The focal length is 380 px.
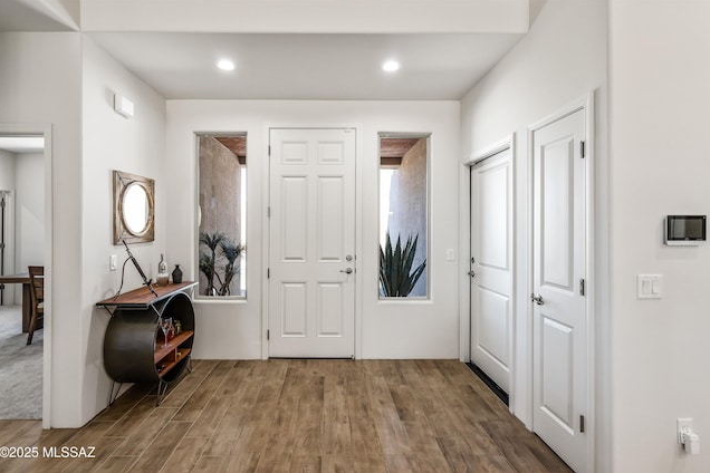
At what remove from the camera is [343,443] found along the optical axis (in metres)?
2.33

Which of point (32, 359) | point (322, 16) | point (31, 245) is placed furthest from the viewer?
point (31, 245)

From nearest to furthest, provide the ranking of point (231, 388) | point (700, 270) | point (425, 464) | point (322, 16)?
point (700, 270)
point (425, 464)
point (322, 16)
point (231, 388)

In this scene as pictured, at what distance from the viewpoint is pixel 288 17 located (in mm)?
2496

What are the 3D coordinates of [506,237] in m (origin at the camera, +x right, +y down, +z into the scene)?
(1.18, 0.00, 2.99)

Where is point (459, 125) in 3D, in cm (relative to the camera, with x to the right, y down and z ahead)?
(105, -112, 384)

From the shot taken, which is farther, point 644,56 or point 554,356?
point 554,356

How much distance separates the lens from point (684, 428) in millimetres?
1781

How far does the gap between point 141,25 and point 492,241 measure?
3031mm

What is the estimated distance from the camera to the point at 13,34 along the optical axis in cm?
253

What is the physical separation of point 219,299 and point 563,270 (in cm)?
307

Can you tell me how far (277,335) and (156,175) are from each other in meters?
1.91

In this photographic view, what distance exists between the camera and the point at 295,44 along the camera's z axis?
2.65 meters

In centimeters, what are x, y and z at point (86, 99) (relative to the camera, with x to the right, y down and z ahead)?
(-181, -92, 257)

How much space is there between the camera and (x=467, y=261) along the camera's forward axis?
3.74 m

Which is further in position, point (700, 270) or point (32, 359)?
point (32, 359)

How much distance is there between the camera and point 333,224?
3.82 m

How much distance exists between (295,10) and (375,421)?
9.14ft

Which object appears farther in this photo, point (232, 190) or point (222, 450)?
point (232, 190)

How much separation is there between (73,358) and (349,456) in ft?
6.28

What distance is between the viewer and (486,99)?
3.20 meters

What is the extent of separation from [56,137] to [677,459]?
12.9ft

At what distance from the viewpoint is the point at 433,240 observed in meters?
3.85
